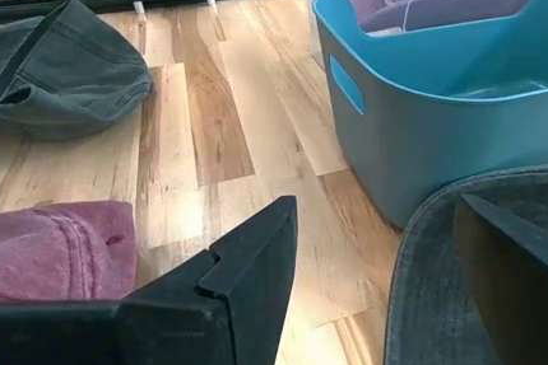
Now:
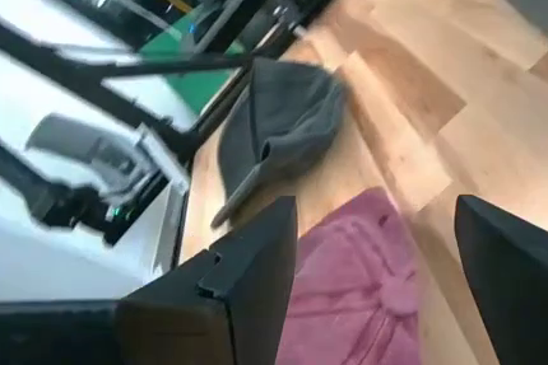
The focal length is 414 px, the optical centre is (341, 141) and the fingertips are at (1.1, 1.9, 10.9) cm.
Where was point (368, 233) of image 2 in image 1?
[92, 246]
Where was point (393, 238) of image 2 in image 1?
[115, 264]
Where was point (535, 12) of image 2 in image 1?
[347, 138]
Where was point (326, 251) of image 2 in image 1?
[28, 244]
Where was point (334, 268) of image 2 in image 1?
[26, 268]
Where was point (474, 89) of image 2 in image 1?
[267, 164]
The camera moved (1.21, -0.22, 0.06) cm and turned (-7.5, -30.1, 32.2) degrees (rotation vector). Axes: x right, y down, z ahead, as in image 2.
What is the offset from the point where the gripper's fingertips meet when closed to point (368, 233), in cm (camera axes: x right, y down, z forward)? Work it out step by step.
In image 1: (92, 246)
Lens distortion: small, but the point shifts too little to triangulate reliably
Depth by eye ≈ 21.9 cm
Right of the camera = (x - centre x) × depth / focal length = (368 - 341) × 21.9 / 414 = 1.4 cm
Down from the camera = (y - centre y) × depth / focal length = (233 - 141) × 21.9 / 414 = 4.9 cm
Offset = (right, down, depth) - fingertips = (1.4, 4.9, 21.9) - (1.1, 1.9, 10.9) = (0.3, 3.0, 11.0) cm
Between the fingers? no
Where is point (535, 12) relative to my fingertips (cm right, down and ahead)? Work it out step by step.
In image 1: (347, 138)
Lens distortion: small, but the point shifts too little to triangulate reliably
Depth by eye ≈ 25.9 cm
Right of the camera = (x - centre x) × depth / focal length = (535 - 341) × 25.9 / 414 = 12.1 cm
Down from the camera = (y - centre y) × depth / focal length = (12 - 141) × 25.9 / 414 = -8.1 cm
Offset = (right, down, depth) - fingertips = (12.1, -8.1, 25.9) - (1.1, 1.9, 10.9) = (11.0, -10.0, 15.0) cm
Between the fingers? no
